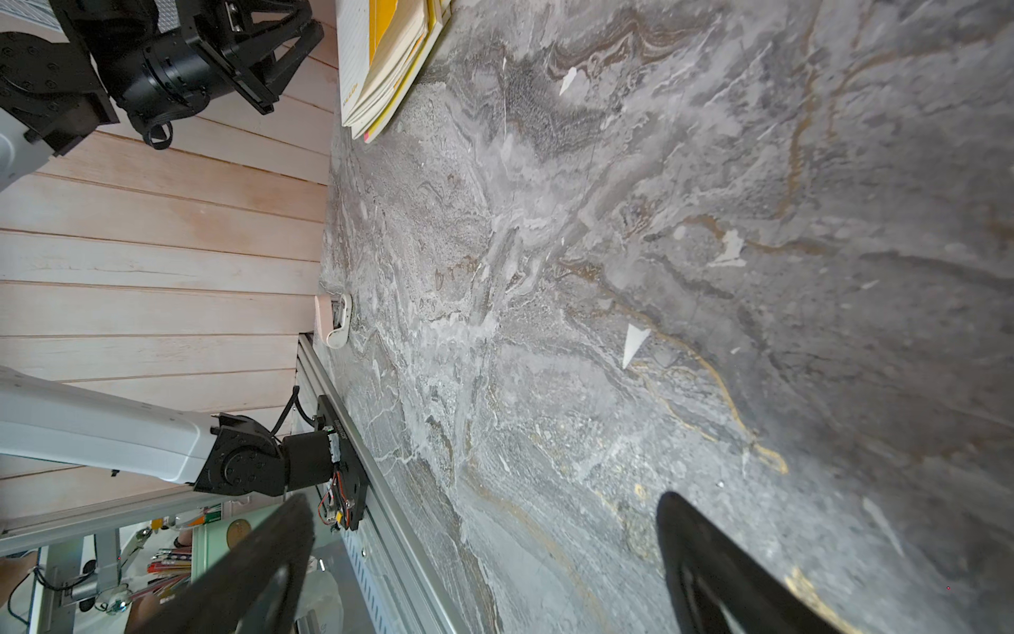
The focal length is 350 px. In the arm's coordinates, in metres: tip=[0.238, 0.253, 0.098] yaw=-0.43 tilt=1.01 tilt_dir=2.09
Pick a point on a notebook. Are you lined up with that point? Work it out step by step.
Notebook: pixel (379, 48)
Spot straight below the gripper: (654, 451)
Offset right in the image ≈ -0.216 m
Offset up in the image ≈ 0.275 m
Image right, in the arm's axes = (cos(yaw), sin(yaw)) = (cos(-0.43), sin(-0.43)) = (0.909, -0.417)
Image up, in the arm's axes = (-sin(yaw), cos(yaw)) = (0.417, 0.909)
Move = offset right × image right + offset up × image up = -0.216 × (0.909, -0.417) + 0.275 × (0.417, 0.909) = (-0.082, 0.340) m
Target = tip + move = (0.238, 0.253) + (-0.082, 0.340) = (0.156, 0.593) m
Distance to move = √((-0.082)² + 0.340²) = 0.350 m
Lined up (within 0.02 m)? 0.350 ≥ 0.02, so no
